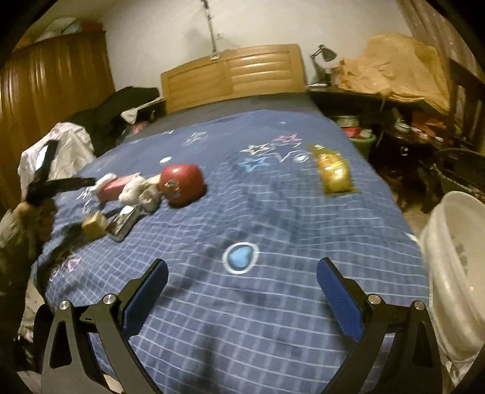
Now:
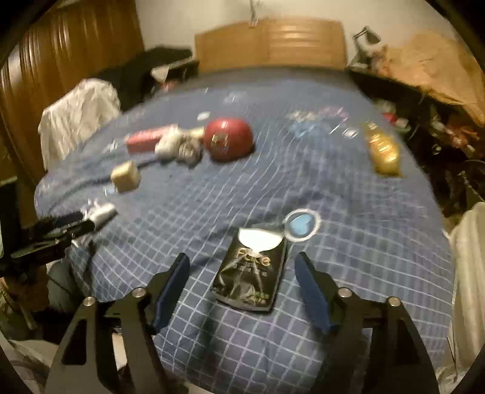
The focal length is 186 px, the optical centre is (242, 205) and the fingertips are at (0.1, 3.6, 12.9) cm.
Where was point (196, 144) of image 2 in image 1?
[153, 191]
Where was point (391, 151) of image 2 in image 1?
[337, 170]
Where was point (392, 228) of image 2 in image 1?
[338, 249]
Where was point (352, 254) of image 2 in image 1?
[293, 281]
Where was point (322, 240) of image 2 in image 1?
[260, 272]
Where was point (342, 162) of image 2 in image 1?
[289, 190]
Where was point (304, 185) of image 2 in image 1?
[245, 220]
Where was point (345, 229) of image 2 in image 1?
[283, 258]
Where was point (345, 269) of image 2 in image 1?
[283, 298]
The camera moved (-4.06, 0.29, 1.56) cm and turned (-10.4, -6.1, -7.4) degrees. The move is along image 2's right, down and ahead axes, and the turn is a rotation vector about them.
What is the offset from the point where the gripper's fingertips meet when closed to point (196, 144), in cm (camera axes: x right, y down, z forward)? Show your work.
In image 1: (153, 191)
Lens distortion: too large to triangulate
Estimated depth ≈ 30.3 cm
Right of the camera ≈ -8.0 cm
Down from the camera ≈ -10.7 cm
Offset = (right, down, depth) - fingertips = (-8.0, -10.7, 30.3) - (0.1, 3.6, 12.9) = (-8.1, -14.3, 17.4) cm
Would closing now pinch that exact spot? no
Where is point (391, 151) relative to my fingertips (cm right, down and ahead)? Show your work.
In image 1: (337, 170)
Lens distortion: too large to triangulate
Estimated depth ≈ 18.4 cm
Right of the camera ≈ 20.3 cm
Down from the camera ≈ -7.4 cm
Offset = (right, down, depth) - fingertips = (20.3, -7.4, 18.4) - (0.1, 3.6, 12.9) = (20.2, -11.0, 5.5) cm
Would closing now pinch that exact spot? no
